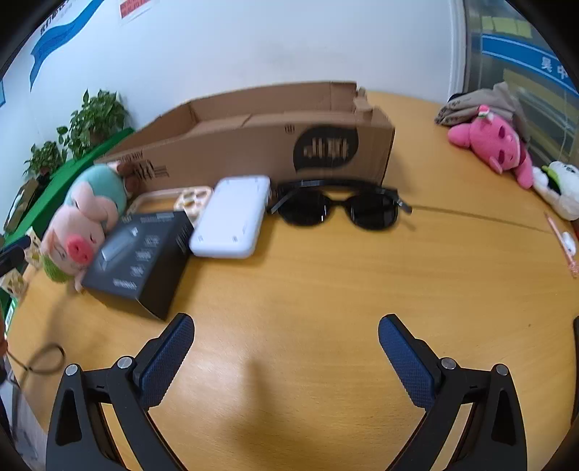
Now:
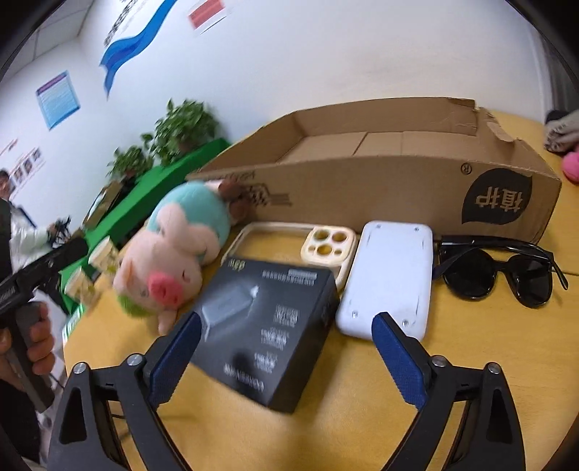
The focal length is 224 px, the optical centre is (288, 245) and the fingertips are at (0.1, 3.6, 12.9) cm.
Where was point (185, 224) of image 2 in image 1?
[92, 197]
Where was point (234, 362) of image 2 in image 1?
[119, 276]
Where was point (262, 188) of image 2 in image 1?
[148, 164]
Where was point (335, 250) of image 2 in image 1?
[197, 203]
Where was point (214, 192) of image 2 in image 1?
[114, 171]
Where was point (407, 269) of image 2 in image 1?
[242, 206]
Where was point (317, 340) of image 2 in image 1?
[176, 260]
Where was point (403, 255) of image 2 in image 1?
[241, 197]
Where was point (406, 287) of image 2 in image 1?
[239, 217]
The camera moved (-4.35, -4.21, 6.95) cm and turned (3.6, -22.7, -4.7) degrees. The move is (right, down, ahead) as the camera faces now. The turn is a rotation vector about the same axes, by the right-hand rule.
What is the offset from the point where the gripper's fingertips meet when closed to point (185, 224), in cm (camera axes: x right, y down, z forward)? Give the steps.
Same point in image 1: (92, 197)
Lens distortion: too large to triangulate
Depth by eye: about 21.3 cm
Right of the camera: about -10.6 cm
Down from the camera: about -2.1 cm
Offset = (right, down, depth) - fingertips = (-10.6, -2.1, 21.3) - (0.1, 3.6, 12.9) = (-10.7, -5.7, 8.4) cm
Between the fingers? no
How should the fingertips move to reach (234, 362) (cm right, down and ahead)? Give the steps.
Same point in image 1: (119, 276)
Lens distortion: too large to triangulate
Depth by eye: about 11.9 cm
Right of the camera: about -3.2 cm
Down from the camera: about 7.1 cm
Offset = (right, down, depth) - fingertips = (-3.2, 7.1, 11.9) - (0.1, 3.6, 12.9) = (-3.3, 3.5, -1.0) cm
Between the fingers? no
